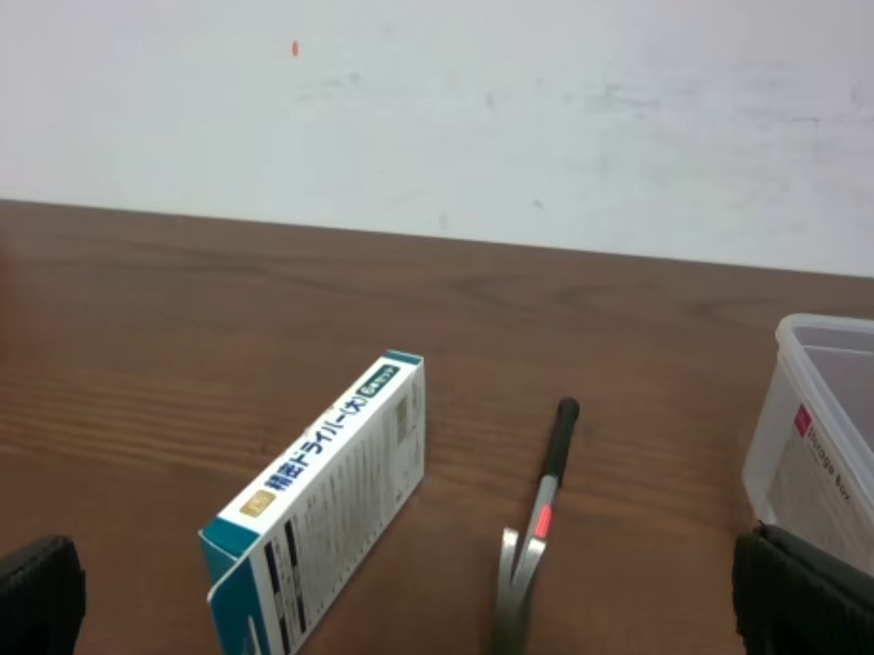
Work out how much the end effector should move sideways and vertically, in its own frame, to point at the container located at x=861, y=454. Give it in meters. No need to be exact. The alignment correction needed for the container located at x=861, y=454 in gripper coordinates is 0.16 meters right and 0.06 meters down.
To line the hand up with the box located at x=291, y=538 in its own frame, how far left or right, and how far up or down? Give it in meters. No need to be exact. The in-plane displacement from the gripper axis to the box located at x=291, y=538 amounts to 0.05 meters left and 0.09 meters down.
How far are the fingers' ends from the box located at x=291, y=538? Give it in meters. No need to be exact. The distance from the fingertips to the box located at x=291, y=538 is 0.15 meters.
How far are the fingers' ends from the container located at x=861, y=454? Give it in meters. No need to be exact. The distance from the fingertips to the container located at x=861, y=454 is 0.20 meters.
